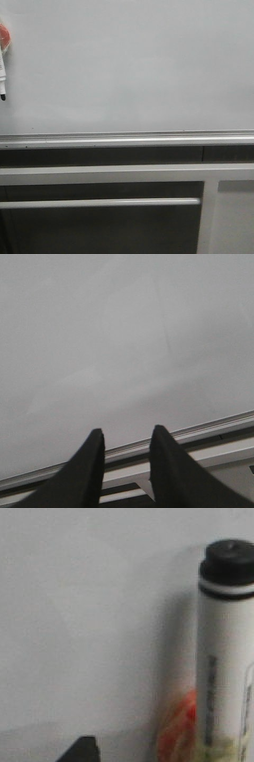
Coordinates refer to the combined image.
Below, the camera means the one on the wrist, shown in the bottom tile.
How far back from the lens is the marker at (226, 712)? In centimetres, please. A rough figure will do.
13

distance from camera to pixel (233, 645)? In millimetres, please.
122

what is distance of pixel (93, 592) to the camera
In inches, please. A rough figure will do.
5

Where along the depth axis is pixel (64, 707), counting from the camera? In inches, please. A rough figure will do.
5

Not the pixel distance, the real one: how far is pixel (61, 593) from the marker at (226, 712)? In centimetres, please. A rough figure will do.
5

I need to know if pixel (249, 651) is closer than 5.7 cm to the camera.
No

